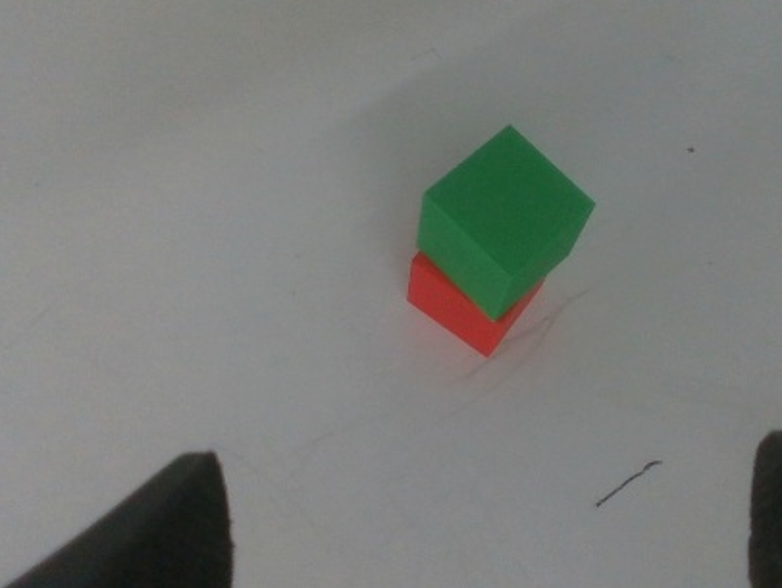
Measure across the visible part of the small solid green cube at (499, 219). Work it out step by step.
Physical size ≈ 6.7 cm
Endpoints: (445, 274), (553, 167)
Size in the image = √((553 - 445)² + (274 - 167)²) = 152 px
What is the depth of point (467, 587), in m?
0.39
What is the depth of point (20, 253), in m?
0.43
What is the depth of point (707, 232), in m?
0.48
